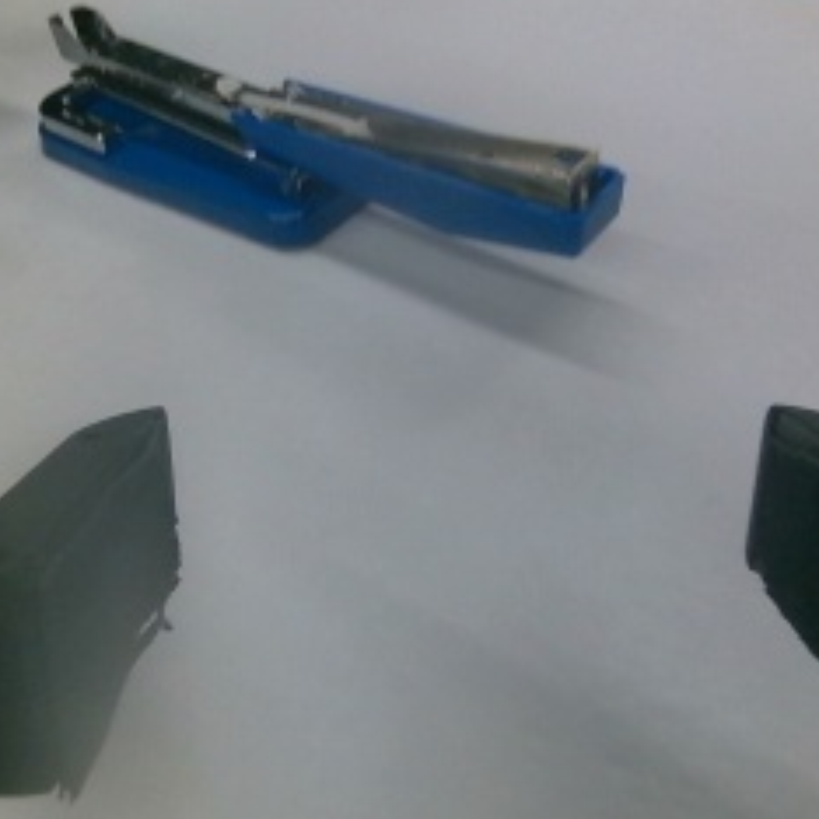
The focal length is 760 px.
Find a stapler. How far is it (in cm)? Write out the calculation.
Position in the image: (264, 159)
Edges: (297, 248), (339, 96)
Size in the image = sqrt((339 - 297)**2 + (248 - 96)**2) = 158 px
True size ~ 4.5 cm
Distance = focal length * true size / size in the image = 760 * 4.5 / 158 = 21.6 cm
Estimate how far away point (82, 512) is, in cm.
7.3
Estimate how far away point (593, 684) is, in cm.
13.4
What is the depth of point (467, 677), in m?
0.137
